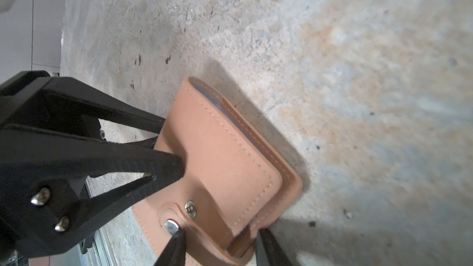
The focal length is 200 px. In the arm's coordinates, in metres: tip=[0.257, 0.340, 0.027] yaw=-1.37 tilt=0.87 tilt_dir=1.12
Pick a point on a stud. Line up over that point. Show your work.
Stud: pixel (190, 209)
Where the gripper would land: (219, 242)
Gap right in the image ≈ -0.018 m
Gap up in the image ≈ 0.011 m
Image right, in the arm's axes = (cos(yaw), sin(yaw)) = (cos(-1.37), sin(-1.37)) = (0.199, -0.980)
Image up, in the arm's axes = (-sin(yaw), cos(yaw)) = (0.980, 0.199)
Move = gap right · image right + gap up · image up = -0.018 · (0.199, -0.980) + 0.011 · (0.980, 0.199) = (0.007, 0.020) m
Target = tip + move = (0.257, 0.340) + (0.007, 0.020) = (0.264, 0.360) m
Length of the move = √(0.007² + 0.020²) = 0.021 m
Lined up already (within 0.02 m)? 0.021 ≥ 0.02, so no
